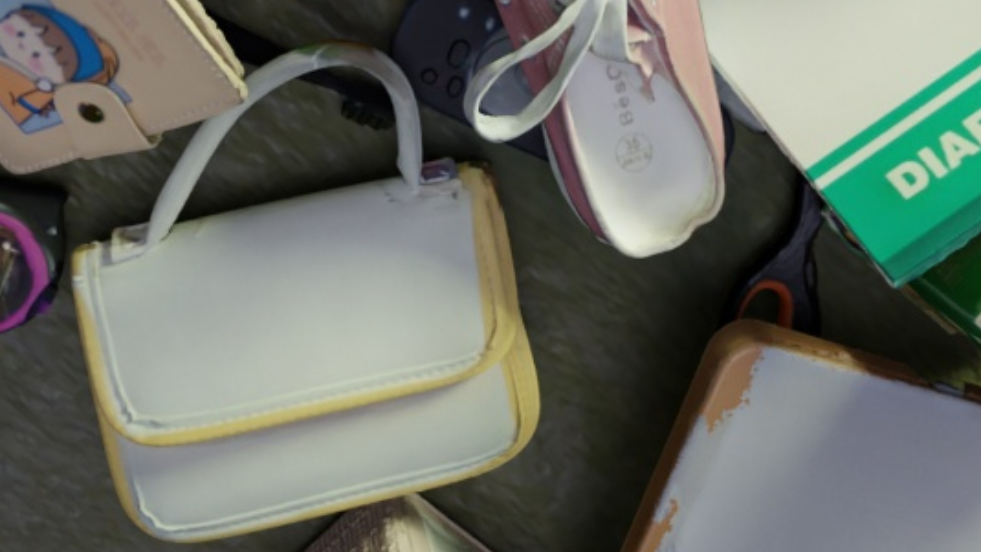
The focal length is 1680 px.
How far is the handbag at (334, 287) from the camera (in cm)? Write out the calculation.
Opposite edges: (273, 58), (385, 501)
Actual size ≈ 17.0 cm
Apparent size = √((385 − 273)² + (501 − 58)²) = 457 px
Distance from the camera = focal length × actual size / apparent size = 1680 × 17.0 / 457 = 62.5 cm
